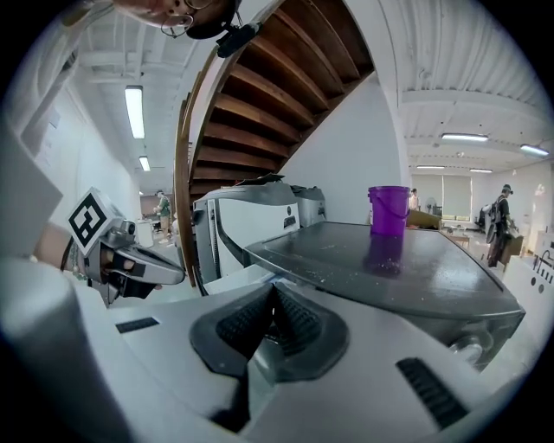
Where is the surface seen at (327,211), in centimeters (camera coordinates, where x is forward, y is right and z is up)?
(161.4, 64.0, 9.5)

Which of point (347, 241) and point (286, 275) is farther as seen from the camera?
point (347, 241)

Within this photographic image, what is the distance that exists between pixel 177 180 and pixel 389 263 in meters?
1.765

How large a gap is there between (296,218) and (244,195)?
38.9 centimetres

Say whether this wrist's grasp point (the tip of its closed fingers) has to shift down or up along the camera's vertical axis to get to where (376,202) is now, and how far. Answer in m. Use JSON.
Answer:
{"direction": "up", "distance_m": 0.115}

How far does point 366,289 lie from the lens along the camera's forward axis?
152 mm

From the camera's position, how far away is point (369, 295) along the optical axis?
13.9 centimetres

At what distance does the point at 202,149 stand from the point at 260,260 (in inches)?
55.30

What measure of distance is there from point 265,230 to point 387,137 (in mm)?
1604

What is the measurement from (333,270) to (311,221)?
105.2cm

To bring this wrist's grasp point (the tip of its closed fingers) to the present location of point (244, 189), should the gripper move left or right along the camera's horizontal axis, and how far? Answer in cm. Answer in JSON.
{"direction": "left", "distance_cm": 16.1}

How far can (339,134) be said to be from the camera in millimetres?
1318

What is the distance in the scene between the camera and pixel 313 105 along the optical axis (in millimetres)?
1229

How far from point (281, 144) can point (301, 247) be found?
1739 millimetres

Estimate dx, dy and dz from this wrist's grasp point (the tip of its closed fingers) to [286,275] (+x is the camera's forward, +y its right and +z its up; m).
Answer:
(0.124, 0.024, -0.053)

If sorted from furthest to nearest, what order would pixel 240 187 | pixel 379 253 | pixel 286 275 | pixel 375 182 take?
pixel 375 182
pixel 240 187
pixel 379 253
pixel 286 275

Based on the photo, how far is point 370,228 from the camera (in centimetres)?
51.0

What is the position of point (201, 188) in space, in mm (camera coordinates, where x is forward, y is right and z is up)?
(1586, -1033, 415)

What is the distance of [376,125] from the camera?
1.044m

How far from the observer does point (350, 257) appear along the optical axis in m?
0.265

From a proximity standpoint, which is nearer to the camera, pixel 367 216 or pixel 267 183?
pixel 267 183

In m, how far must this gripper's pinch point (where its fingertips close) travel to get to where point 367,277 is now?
0.178

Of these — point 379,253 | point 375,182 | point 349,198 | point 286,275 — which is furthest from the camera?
point 349,198

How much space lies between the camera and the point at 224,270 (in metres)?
0.685

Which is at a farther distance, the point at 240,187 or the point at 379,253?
the point at 240,187

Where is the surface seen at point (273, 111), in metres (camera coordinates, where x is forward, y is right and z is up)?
(1.149, -0.051, 1.142)

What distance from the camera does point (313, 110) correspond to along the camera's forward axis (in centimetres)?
131.7
